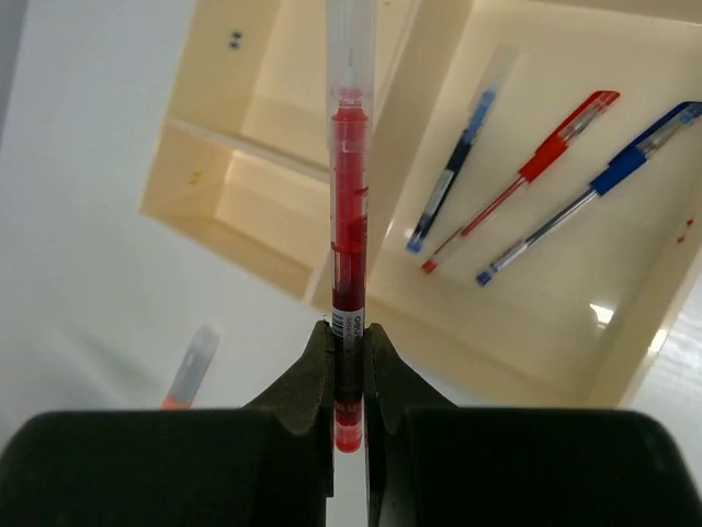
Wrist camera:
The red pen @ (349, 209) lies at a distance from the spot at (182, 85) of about 26.9 cm.
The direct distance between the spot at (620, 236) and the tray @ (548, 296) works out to 5.1 cm.
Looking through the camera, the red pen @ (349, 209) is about 10.1 cm away.
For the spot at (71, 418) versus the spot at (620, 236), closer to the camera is the spot at (71, 418).
